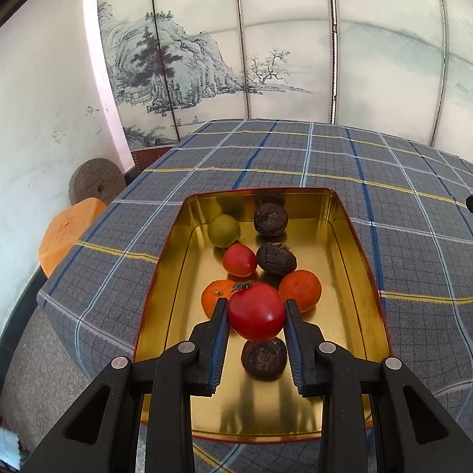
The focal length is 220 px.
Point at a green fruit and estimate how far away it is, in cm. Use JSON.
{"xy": [222, 227], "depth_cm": 23.8}
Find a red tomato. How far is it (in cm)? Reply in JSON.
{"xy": [255, 307], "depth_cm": 9.8}
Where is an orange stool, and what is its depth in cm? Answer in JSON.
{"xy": [67, 227], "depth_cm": 60.4}
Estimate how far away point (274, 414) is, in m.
0.137
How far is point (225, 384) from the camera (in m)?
0.157
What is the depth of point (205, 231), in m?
0.274
